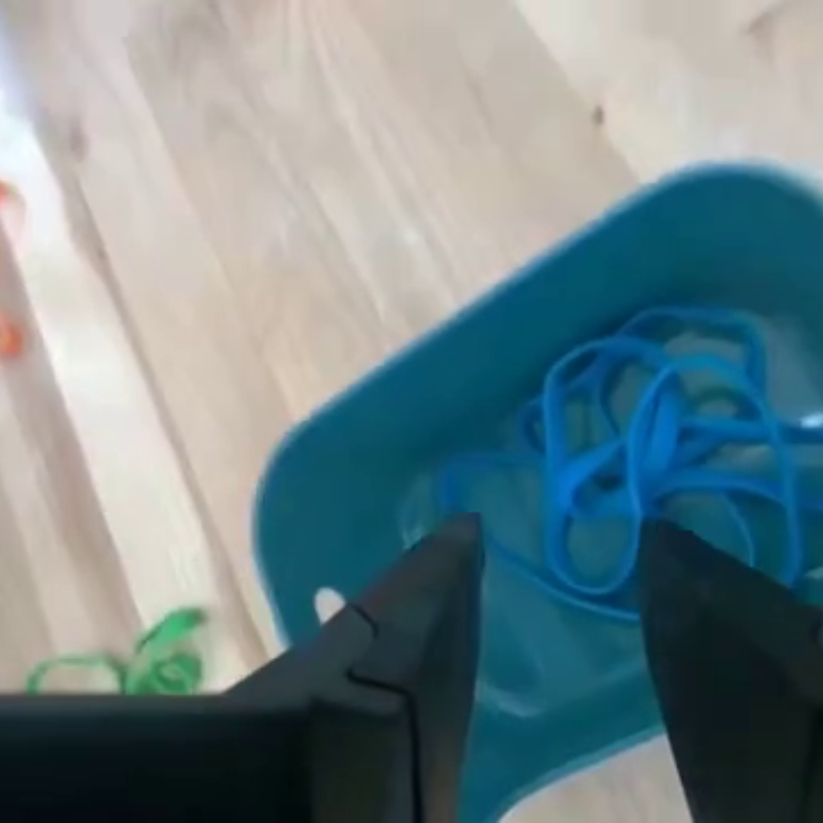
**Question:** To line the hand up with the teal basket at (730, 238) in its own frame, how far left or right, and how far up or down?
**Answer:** You'd move 44 millimetres to the right and 34 millimetres up.

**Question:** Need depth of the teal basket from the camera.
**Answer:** 171 millimetres or so.

